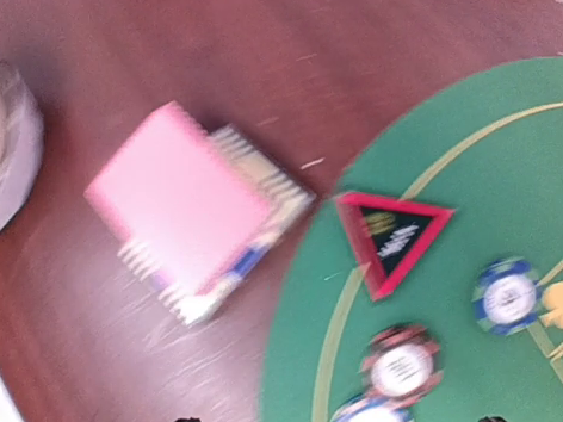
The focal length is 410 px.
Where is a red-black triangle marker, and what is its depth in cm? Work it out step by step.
Pixel: (391, 231)
Endpoints: (353, 249), (453, 209)
Size in the image = √((453 − 353)² + (249 − 209)²) = 108 px
Actual size ≈ 6.0 cm
Depth = focal length × actual size ÷ size in the image = 410 × 6.0 ÷ 108 = 22.8 cm
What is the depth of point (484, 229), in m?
0.226
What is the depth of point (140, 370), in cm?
22.3
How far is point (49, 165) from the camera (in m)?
0.239
